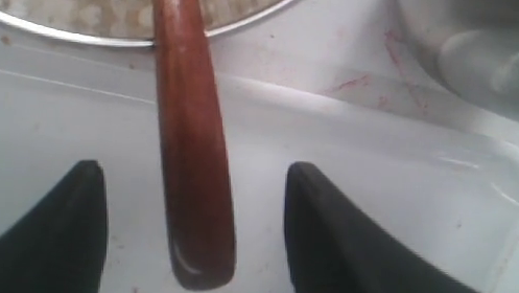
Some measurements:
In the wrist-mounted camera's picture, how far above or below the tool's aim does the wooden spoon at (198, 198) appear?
1.2 cm up
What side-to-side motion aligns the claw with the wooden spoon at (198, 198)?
0.1 cm right
